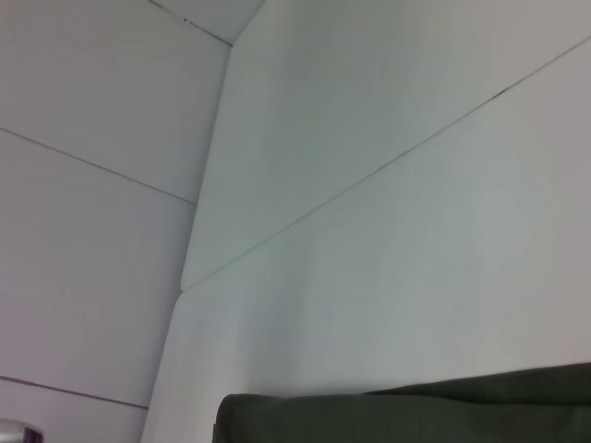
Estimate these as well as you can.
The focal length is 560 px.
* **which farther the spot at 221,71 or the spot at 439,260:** the spot at 221,71
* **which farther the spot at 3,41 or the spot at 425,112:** the spot at 3,41
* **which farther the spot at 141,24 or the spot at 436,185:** the spot at 141,24
